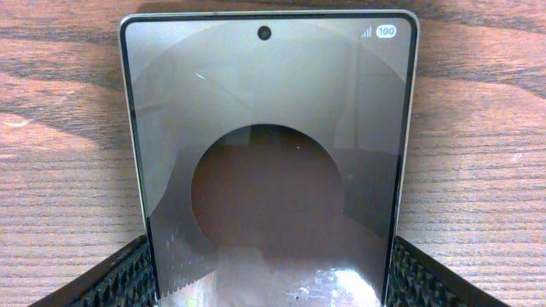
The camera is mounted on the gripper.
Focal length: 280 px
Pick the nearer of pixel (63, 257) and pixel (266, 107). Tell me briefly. Pixel (266, 107) sits closer.
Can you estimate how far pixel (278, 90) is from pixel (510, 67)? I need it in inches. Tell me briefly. I'd say 2.7 inches.
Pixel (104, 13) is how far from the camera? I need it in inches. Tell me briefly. That's 3.0 inches.
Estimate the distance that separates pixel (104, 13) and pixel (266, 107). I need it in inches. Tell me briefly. Just about 2.1 inches.
